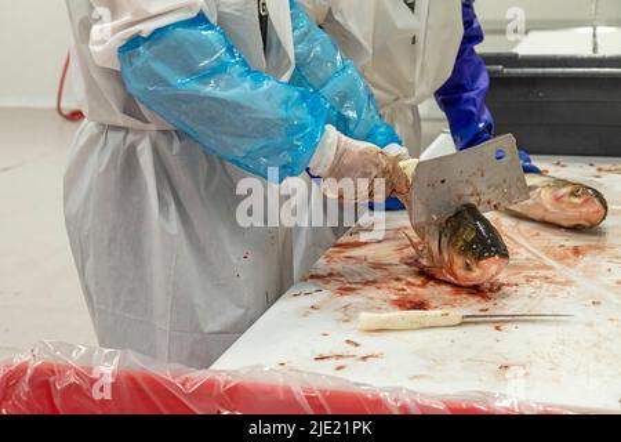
How wide is the white glove at pixel column 358, row 169 where the fingers would close on it? I need it in metres. Answer in JSON.
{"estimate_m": 0.08}
teleop here, will the fish head at pixel column 472, row 247 fit between the pads at 0.07 meters open? Answer in JSON.
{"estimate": false}
Quick check: how far is the white glove at pixel column 358, row 169 from the fish head at pixel column 472, row 247? I need it in metres. Answer in JSON.
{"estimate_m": 0.19}
